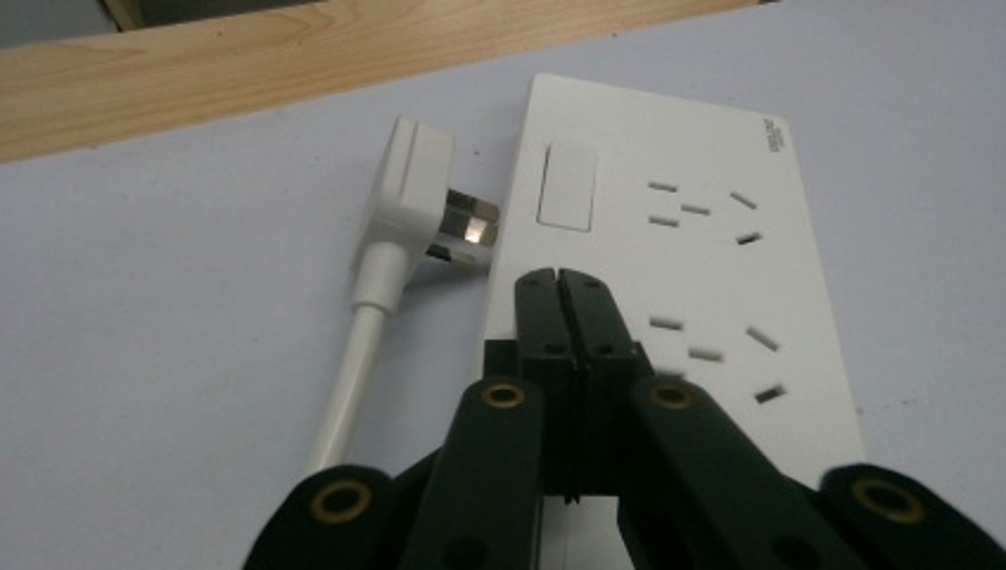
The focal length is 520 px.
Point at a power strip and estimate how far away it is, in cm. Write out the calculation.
Position in the image: (658, 205)
Edge pixels: (501, 240), (828, 309)
Span in pixels = √((828 - 501)² + (309 - 240)²) = 334 px
Real span ≈ 8.4 cm
Distance from the camera = focal length · real span / span in pixels = 520 · 8.4 / 334 = 13.1 cm
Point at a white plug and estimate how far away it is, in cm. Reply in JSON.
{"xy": [414, 207], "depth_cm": 12.1}
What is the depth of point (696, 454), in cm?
5.9
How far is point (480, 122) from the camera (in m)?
0.188
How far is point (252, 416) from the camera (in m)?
0.125
